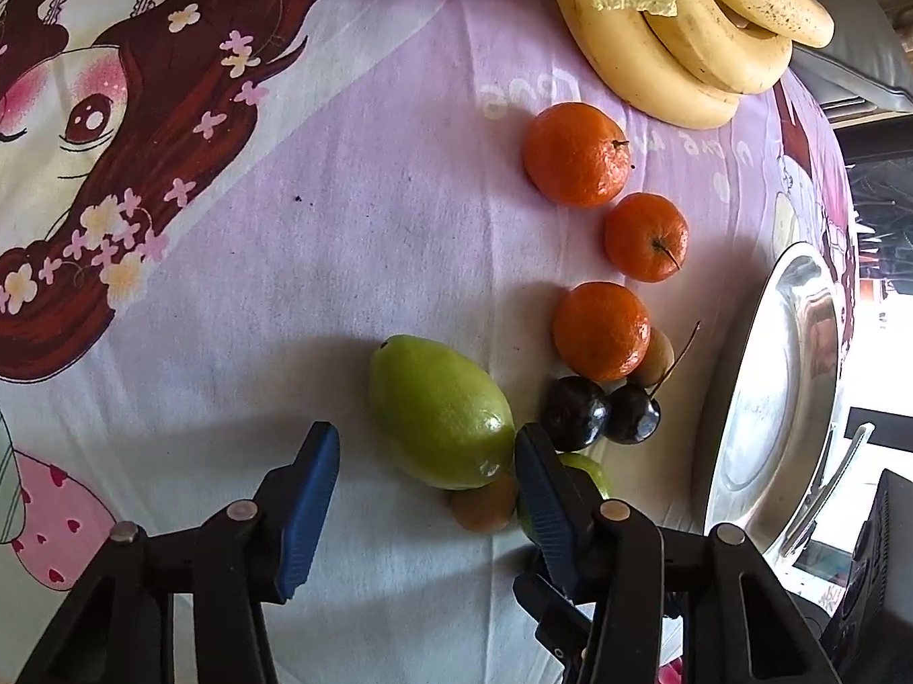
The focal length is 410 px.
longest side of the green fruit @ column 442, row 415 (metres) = 0.05
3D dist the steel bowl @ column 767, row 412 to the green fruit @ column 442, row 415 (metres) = 0.25
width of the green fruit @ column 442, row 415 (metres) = 0.03
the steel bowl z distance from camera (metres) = 0.20
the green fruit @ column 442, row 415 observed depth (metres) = 0.11
